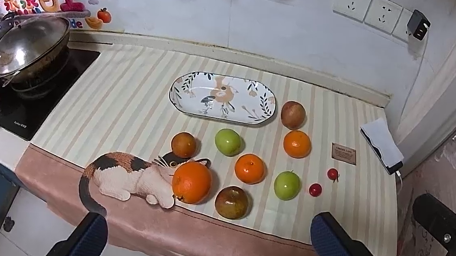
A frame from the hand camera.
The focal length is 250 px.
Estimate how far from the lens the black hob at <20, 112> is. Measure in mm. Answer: approximately 629 millimeters
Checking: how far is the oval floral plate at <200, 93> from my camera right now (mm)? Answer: approximately 659 millimeters
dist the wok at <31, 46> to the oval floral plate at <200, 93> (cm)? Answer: approximately 53.2 centimeters
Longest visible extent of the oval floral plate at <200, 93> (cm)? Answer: approximately 27.7 centimeters
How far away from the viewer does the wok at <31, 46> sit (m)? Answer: approximately 0.558 meters
